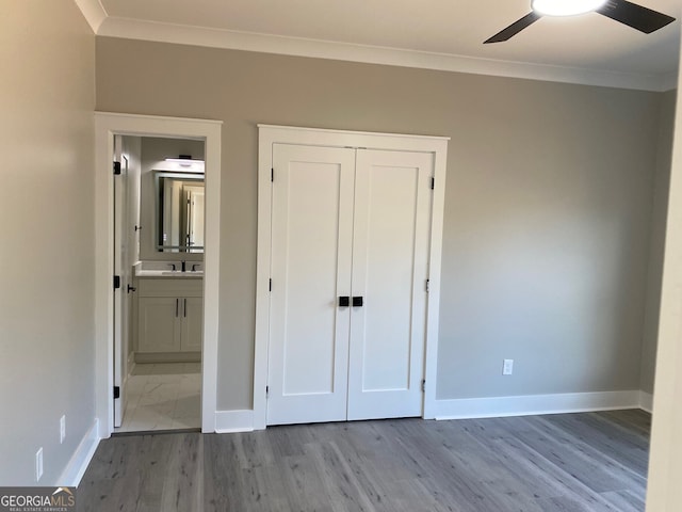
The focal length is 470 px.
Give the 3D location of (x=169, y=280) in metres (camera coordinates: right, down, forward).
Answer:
(-1.74, 0.24, 4.80)

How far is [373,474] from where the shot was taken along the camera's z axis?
9.40 ft

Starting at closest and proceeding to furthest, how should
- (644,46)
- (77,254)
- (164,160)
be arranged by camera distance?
(77,254)
(644,46)
(164,160)

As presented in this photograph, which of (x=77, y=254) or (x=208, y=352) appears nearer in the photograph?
(x=77, y=254)

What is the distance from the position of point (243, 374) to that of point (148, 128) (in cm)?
181

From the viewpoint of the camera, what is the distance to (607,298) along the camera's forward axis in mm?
4023

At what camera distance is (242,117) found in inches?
128

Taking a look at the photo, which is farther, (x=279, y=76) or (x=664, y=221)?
(x=664, y=221)

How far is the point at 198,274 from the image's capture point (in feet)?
16.1

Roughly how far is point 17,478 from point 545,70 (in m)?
4.12

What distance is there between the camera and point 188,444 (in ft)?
10.4

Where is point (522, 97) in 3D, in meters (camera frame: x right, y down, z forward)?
(1.43, -1.25, 3.71)

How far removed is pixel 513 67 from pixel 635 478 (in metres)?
2.97

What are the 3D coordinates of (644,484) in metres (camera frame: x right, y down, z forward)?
(1.87, 1.41, 2.90)

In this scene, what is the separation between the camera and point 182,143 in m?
5.21

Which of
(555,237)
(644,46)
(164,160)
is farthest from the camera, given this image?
(164,160)

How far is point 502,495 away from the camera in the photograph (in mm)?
2693

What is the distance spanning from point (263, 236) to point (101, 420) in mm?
1656

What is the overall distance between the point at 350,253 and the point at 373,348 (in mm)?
758

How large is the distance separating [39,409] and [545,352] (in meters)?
3.54

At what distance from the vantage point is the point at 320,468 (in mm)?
2906

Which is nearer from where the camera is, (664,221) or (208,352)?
(208,352)

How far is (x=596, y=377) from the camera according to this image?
13.3 feet
